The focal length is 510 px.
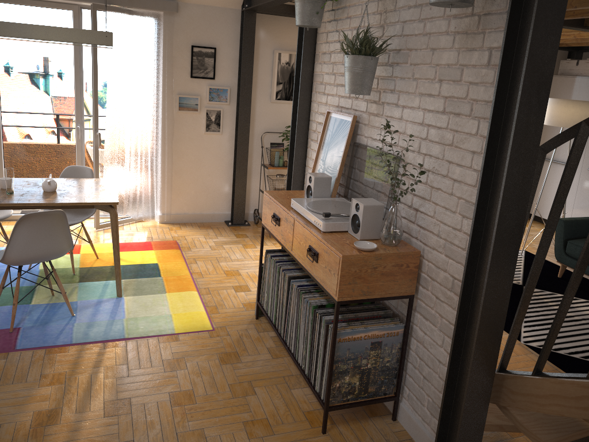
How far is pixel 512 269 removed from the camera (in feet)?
6.56

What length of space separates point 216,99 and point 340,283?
370 centimetres

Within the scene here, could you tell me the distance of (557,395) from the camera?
192 centimetres

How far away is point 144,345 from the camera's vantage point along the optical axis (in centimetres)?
325

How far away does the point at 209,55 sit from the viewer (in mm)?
5461

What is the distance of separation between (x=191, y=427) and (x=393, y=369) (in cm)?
107

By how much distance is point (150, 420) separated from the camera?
2.58 meters

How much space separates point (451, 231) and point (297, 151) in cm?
185

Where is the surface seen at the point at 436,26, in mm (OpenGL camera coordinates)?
(670, 818, -2409)

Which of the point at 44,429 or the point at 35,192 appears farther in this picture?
the point at 35,192

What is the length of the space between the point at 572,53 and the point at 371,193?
5.74 meters

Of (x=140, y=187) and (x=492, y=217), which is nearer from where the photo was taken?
(x=492, y=217)

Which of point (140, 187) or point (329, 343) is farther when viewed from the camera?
point (140, 187)

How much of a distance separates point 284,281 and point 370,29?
1.56 m

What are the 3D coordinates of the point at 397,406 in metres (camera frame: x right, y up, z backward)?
(0.55, -1.09, -2.70)

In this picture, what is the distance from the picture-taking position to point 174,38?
5.31 metres

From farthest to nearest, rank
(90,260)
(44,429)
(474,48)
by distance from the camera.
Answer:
(90,260), (44,429), (474,48)

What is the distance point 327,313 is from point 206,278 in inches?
76.2

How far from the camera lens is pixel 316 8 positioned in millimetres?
3351

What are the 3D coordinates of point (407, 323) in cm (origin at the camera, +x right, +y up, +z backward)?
(57, -63, -258)

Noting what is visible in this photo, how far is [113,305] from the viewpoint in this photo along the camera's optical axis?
3.70m

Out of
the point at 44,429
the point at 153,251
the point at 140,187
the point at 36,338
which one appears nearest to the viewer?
the point at 44,429

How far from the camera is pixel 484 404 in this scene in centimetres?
214
